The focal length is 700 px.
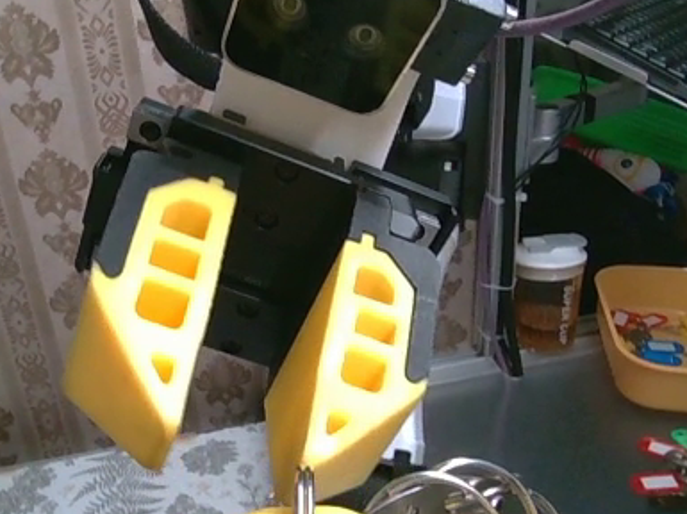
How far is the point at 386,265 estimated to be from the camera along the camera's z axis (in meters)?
0.174

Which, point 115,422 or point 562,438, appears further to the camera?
point 562,438

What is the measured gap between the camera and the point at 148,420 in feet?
0.420

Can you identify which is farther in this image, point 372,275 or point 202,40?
point 202,40

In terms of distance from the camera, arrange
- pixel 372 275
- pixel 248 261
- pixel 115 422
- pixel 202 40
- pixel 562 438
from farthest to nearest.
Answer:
pixel 562 438 > pixel 202 40 > pixel 248 261 > pixel 372 275 > pixel 115 422

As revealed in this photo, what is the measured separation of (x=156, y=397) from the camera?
0.128 m

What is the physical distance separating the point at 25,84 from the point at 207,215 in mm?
569

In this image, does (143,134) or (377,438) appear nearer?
(377,438)

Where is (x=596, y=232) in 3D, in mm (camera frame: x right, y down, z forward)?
(395, -36, 1125)

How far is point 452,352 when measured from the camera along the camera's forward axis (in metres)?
0.904

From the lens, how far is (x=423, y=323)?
168mm

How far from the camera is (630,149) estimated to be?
141.2 cm

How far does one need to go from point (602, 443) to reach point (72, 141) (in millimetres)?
626

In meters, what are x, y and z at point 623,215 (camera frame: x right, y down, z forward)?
(0.461, -0.068, 1.192)

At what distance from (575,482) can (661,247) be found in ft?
1.764

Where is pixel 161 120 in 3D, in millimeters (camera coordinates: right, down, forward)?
(-49, -37, 187)

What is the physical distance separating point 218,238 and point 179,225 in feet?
0.042

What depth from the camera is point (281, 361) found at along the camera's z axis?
20.7 centimetres

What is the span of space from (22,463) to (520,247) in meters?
0.660

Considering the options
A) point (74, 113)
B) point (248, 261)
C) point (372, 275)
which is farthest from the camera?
point (74, 113)

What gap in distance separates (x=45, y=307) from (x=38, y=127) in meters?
0.197

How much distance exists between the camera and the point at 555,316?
88.2 centimetres

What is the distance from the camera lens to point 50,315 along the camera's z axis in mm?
734
